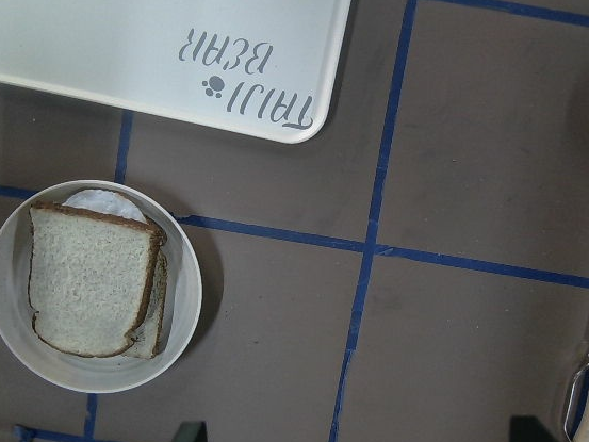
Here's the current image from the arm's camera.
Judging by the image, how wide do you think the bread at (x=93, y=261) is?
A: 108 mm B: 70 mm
A
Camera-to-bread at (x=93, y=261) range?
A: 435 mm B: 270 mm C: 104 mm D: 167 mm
A
